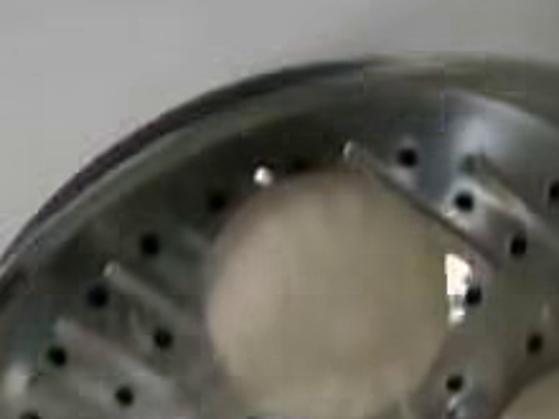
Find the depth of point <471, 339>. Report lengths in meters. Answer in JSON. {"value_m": 0.284}
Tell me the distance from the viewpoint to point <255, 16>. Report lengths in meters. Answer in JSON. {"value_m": 0.400}
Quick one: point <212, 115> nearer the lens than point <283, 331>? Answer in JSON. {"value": true}
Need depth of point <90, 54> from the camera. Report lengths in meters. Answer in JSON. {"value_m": 0.390}
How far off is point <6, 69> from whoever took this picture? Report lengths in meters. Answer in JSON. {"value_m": 0.385}
